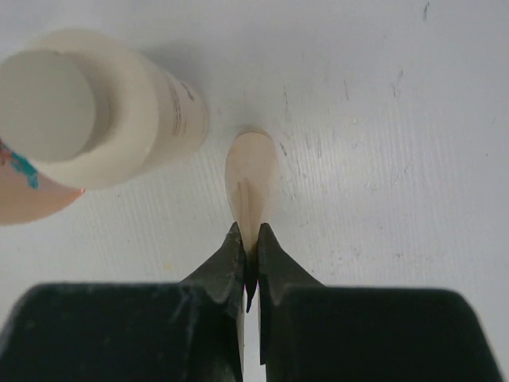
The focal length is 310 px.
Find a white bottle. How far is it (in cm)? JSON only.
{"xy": [96, 115], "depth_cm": 11.2}
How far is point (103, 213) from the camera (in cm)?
27.3
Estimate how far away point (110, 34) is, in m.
0.24
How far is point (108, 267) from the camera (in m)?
0.28
